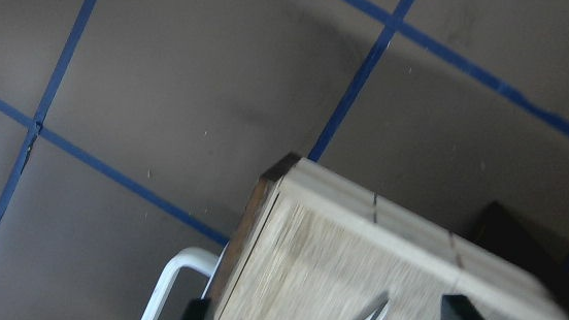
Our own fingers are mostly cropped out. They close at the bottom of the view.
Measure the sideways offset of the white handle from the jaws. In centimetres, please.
7.4 to the left

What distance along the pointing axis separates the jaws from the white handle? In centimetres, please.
13.5

